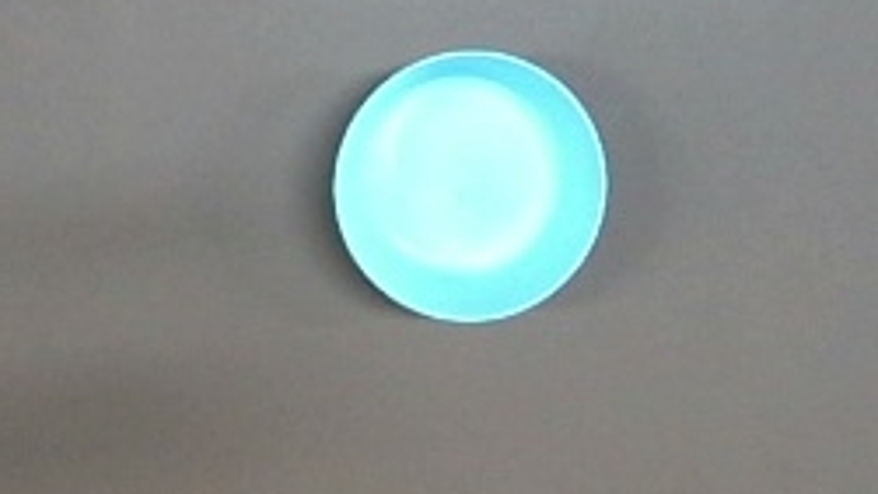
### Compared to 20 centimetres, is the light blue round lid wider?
no

